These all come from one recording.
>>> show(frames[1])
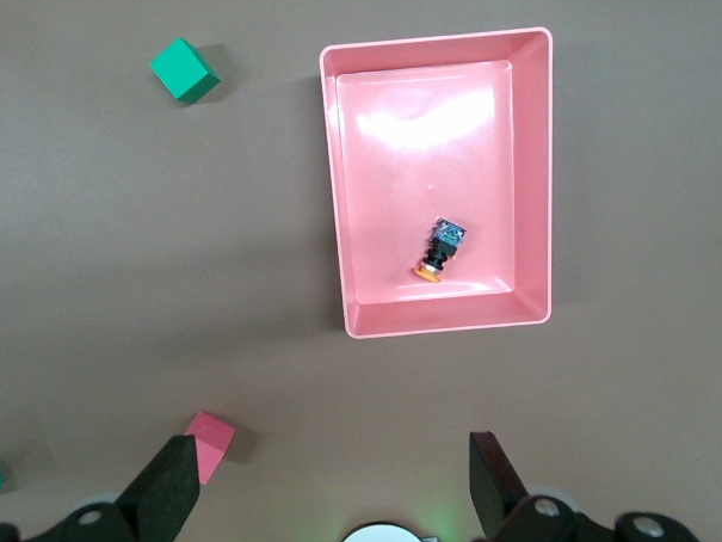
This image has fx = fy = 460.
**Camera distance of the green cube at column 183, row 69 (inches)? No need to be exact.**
21 inches

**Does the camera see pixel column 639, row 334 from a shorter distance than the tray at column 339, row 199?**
no

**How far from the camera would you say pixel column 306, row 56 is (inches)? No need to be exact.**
22 inches

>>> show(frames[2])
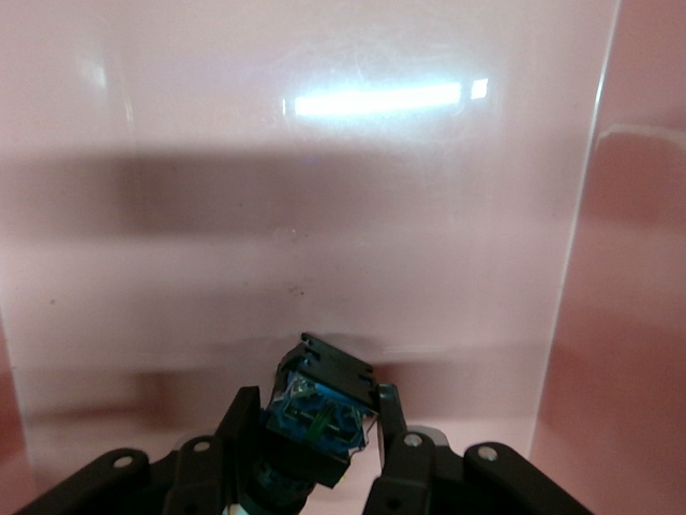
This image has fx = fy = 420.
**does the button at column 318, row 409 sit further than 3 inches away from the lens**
yes

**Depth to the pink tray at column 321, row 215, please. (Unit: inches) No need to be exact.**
6 inches

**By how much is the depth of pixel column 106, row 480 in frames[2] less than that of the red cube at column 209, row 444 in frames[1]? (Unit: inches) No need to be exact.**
21 inches

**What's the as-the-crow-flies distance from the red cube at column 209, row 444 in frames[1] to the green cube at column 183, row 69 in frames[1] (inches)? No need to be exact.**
19 inches

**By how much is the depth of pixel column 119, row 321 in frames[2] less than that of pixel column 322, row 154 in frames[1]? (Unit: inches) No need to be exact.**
17 inches

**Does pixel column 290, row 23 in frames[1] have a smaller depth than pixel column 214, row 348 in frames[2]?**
no

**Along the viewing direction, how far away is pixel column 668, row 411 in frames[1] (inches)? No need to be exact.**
26 inches

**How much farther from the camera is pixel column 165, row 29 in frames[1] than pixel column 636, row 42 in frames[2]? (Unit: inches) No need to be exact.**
17 inches

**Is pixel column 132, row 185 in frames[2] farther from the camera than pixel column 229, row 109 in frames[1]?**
no

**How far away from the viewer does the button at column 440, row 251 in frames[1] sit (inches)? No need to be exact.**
23 inches

